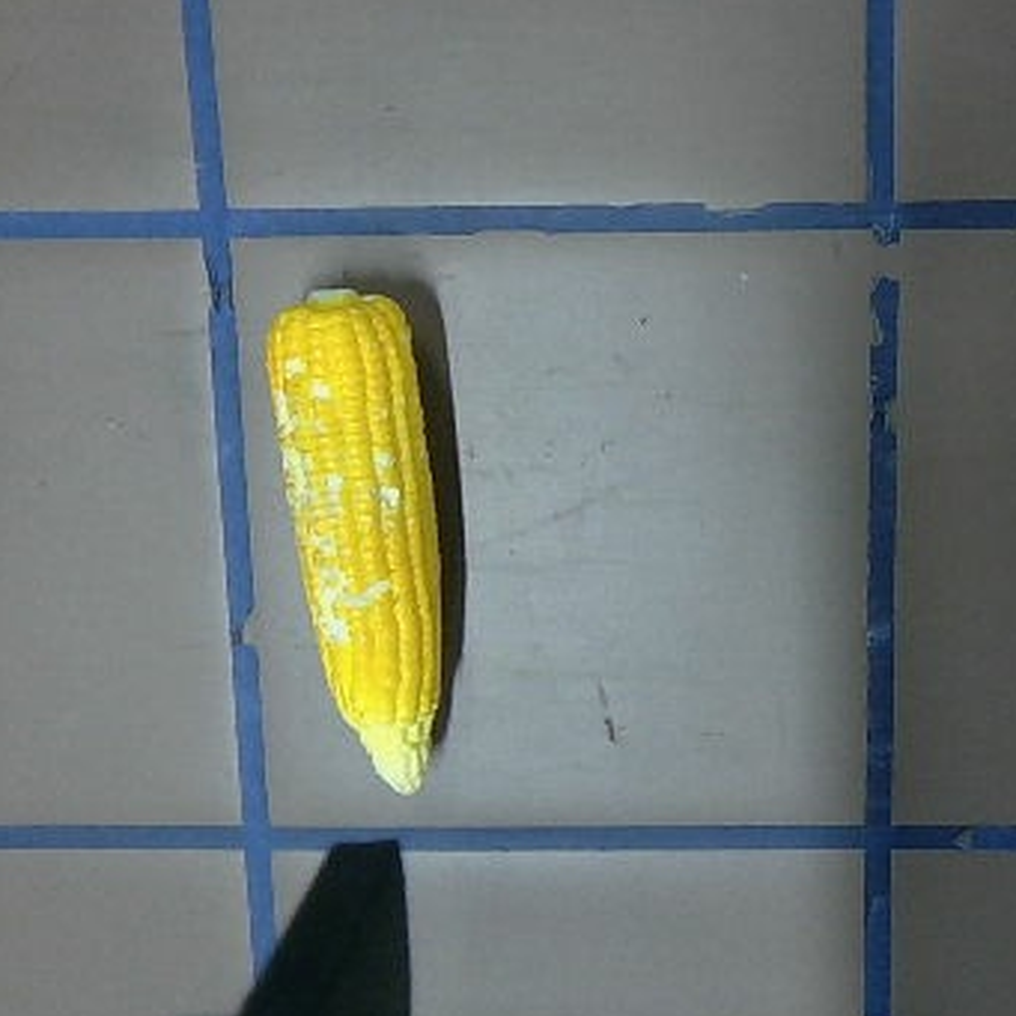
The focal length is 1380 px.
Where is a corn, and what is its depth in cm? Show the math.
Pixel: (347, 397)
Opposite edges: (329, 293), (406, 791)
Span in pixels = sqrt((406 - 329)**2 + (791 - 293)**2) = 504 px
Real span ~ 18.3 cm
Depth = focal length * real span / span in pixels = 1380 * 18.3 / 504 = 50.1 cm
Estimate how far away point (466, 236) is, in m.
0.49
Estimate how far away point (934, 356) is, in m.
0.50
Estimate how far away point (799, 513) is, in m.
0.51
